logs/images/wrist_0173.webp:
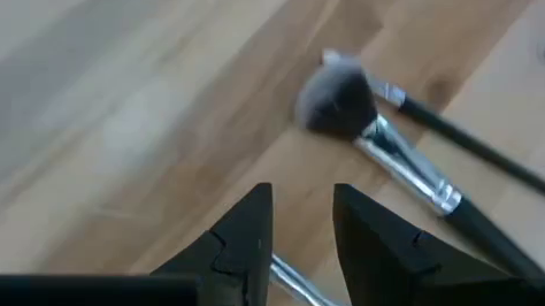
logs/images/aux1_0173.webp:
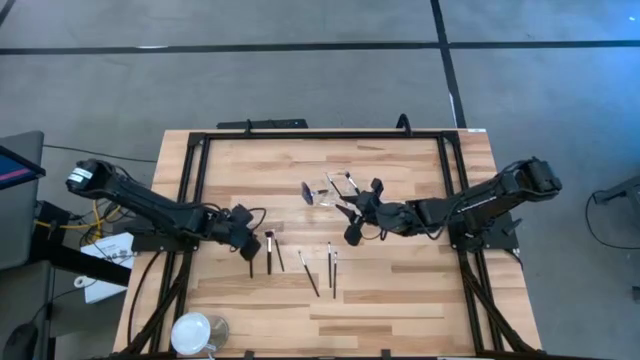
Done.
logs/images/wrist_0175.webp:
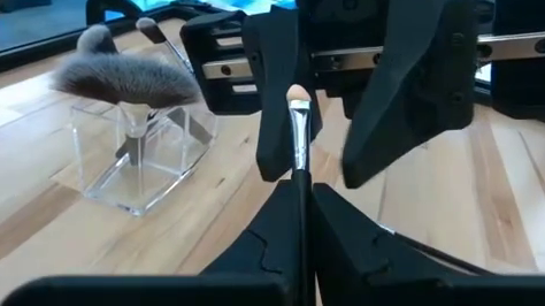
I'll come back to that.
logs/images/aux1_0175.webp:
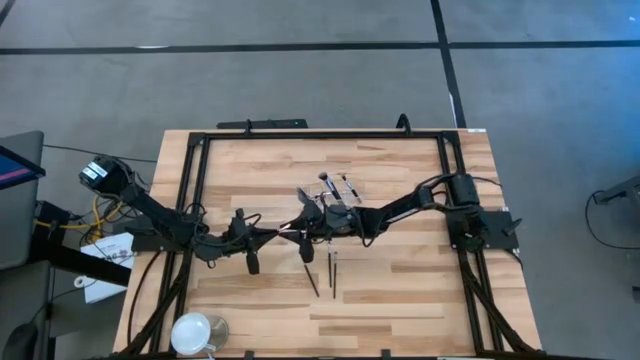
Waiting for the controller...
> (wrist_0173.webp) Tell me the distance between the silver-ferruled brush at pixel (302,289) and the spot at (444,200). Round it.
About 3 in.
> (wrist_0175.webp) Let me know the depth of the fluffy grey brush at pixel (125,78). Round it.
About 8 in.
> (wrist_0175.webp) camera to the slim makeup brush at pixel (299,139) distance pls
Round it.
About 5 in.
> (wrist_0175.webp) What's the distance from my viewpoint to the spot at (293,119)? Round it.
About 5 in.
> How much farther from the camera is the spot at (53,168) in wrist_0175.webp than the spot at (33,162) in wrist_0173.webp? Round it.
7 in.
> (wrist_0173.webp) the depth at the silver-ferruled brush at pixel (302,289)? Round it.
About 6 in.
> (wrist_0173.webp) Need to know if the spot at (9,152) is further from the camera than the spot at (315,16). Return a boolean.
False
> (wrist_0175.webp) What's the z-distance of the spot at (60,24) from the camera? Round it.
About 111 in.
